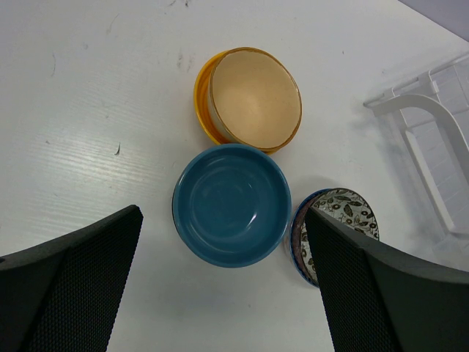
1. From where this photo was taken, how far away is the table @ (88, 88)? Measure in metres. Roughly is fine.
Looks like 0.31 metres.
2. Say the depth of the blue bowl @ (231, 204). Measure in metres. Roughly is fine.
The blue bowl @ (231, 204) sits about 0.31 metres away.
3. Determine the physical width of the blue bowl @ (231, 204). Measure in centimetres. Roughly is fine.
About 12 centimetres across.
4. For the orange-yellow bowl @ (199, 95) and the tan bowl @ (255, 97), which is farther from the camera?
The tan bowl is further away.
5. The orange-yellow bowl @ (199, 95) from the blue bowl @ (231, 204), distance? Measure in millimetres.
Best guess: 120 millimetres.
